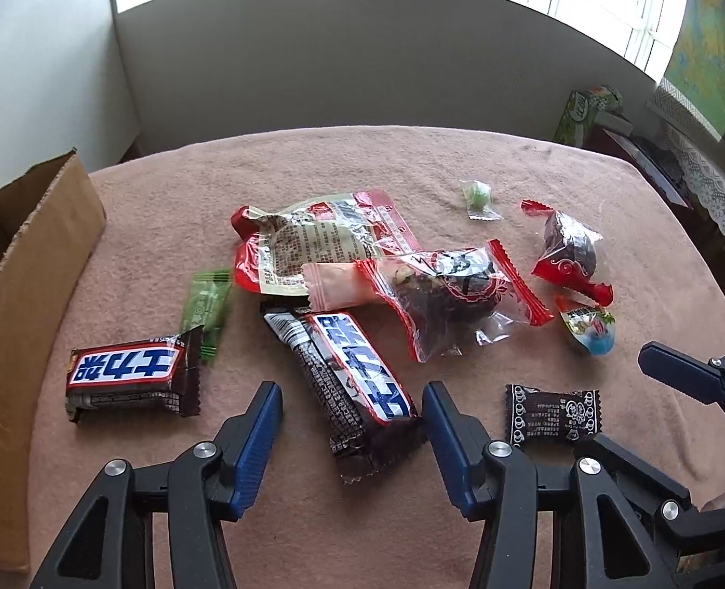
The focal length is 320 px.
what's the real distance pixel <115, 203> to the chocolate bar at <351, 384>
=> around 23.7 centimeters
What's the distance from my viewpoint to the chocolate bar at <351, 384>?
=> around 10.7 centimeters
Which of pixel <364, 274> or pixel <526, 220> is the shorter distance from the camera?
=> pixel <364, 274>
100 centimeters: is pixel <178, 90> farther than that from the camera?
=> no
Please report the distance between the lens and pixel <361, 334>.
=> around 12.7 centimeters
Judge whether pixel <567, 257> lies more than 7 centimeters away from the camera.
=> yes
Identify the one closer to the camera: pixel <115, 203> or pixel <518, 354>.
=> pixel <518, 354>
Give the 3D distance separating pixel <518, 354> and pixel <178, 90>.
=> around 76.4 centimeters
